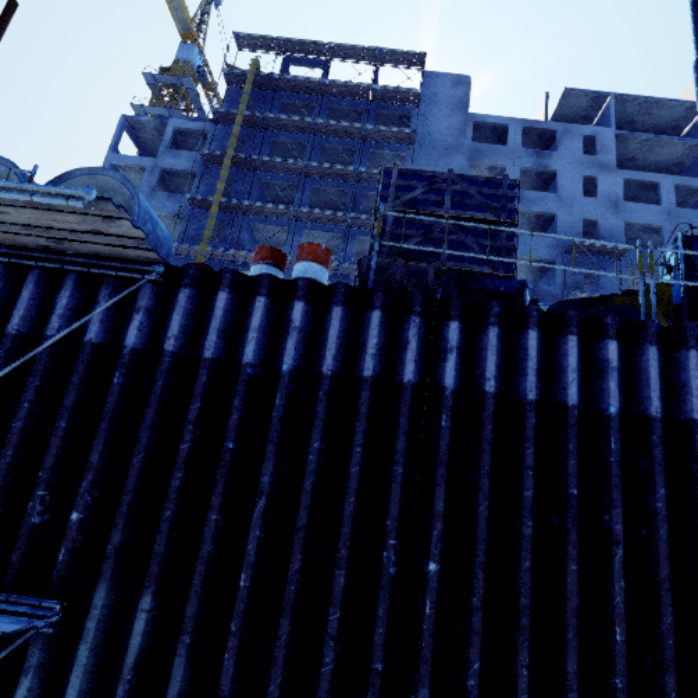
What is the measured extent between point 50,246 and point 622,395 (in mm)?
7373

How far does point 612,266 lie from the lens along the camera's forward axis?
3185cm

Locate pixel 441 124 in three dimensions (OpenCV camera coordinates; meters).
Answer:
(7.64, -18.29, 36.49)

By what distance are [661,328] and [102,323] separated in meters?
7.21

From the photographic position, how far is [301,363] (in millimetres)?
5624

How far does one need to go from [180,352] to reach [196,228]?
103ft

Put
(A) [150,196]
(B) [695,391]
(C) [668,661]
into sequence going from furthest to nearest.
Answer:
(A) [150,196] > (B) [695,391] > (C) [668,661]

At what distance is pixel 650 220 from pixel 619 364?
35.2 meters

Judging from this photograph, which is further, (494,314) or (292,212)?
(292,212)

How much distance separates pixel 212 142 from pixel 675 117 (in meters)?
39.6

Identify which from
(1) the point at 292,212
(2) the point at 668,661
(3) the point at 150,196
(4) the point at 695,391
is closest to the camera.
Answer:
(2) the point at 668,661

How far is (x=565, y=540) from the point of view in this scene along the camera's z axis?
4759 mm

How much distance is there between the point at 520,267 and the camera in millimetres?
34866

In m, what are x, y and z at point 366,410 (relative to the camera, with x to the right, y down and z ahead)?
(0.22, 0.74, 5.30)

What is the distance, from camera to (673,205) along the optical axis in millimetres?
33242

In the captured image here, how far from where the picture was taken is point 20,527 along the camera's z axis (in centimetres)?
511

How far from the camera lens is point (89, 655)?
4.64m

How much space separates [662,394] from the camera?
5278mm

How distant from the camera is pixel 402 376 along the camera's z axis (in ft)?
17.8

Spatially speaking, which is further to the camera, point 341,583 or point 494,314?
point 494,314

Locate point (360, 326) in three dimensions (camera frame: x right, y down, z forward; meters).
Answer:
(0.17, -0.29, 5.78)

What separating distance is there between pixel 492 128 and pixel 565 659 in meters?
40.9

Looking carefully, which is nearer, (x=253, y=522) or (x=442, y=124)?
(x=253, y=522)
